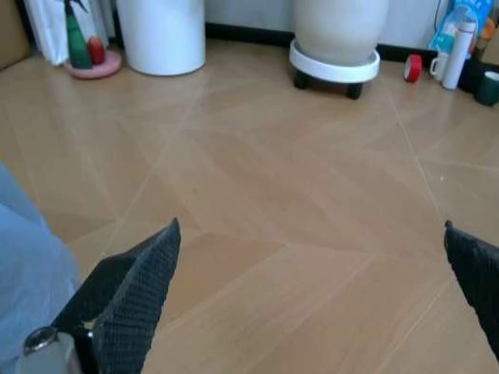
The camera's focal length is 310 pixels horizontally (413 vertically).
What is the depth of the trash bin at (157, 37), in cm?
124.0
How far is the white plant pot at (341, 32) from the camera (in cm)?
121.1
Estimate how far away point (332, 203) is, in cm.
83.0
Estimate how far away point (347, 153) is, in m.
1.004
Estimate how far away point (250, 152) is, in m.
0.960
